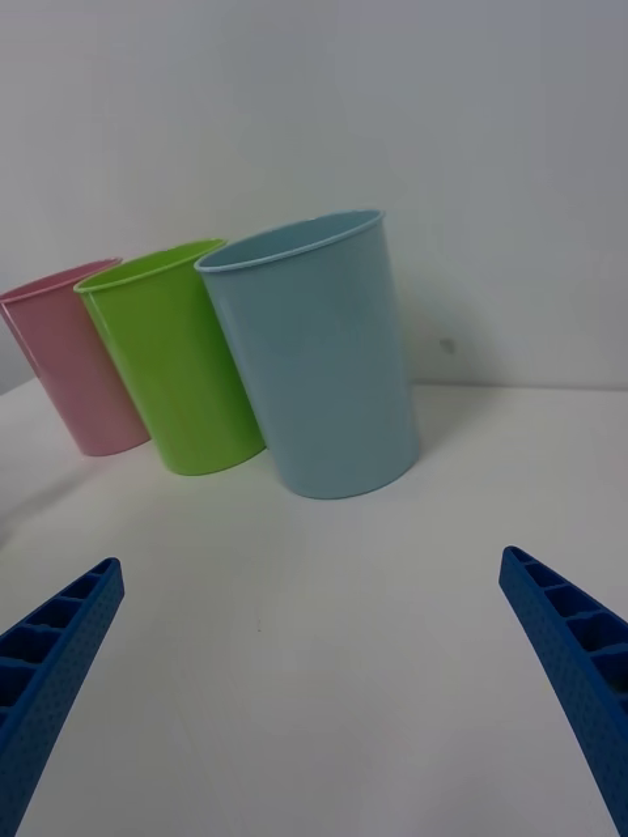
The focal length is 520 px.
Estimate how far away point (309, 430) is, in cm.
43.6
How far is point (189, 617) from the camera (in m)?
0.390
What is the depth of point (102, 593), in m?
0.137
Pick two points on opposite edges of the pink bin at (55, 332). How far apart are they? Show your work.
Actual span ≈ 23.7 cm
Opposite edges: (58, 274), (87, 453)
Span in the image = √((87 - 58)² + (453 - 274)²) = 181 px
